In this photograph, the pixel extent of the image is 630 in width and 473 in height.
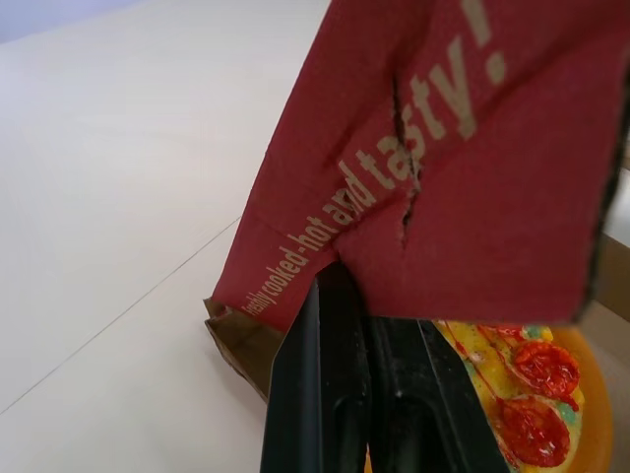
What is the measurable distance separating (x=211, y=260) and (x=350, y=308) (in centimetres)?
20.9

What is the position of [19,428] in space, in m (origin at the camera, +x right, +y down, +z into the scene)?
(-0.147, 0.094, 0.190)

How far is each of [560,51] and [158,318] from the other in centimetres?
23.5

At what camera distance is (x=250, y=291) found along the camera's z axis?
0.477 feet

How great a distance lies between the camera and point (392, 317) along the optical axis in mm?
70

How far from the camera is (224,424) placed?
0.634ft

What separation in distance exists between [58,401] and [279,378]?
196 mm

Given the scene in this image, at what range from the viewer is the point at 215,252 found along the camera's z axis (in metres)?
0.269

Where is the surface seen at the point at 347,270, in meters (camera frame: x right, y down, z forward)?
(0.007, 0.007, 0.086)

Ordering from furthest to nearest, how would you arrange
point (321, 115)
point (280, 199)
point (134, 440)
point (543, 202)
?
point (134, 440), point (280, 199), point (321, 115), point (543, 202)

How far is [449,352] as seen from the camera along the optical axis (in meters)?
0.066

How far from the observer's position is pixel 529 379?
20.7cm

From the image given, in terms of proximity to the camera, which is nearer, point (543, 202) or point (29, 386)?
point (543, 202)

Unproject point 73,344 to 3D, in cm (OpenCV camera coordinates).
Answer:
(-14.0, 6.1, 22.0)

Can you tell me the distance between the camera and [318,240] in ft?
0.317

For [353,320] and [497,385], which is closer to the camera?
[353,320]

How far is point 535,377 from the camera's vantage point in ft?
0.682

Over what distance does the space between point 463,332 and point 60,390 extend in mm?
224

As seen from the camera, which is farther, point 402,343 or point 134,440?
point 134,440

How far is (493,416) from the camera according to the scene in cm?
19.8

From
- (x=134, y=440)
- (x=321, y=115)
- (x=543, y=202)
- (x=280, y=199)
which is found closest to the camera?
(x=543, y=202)

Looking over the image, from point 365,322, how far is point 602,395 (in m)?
0.212

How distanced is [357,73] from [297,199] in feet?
0.109
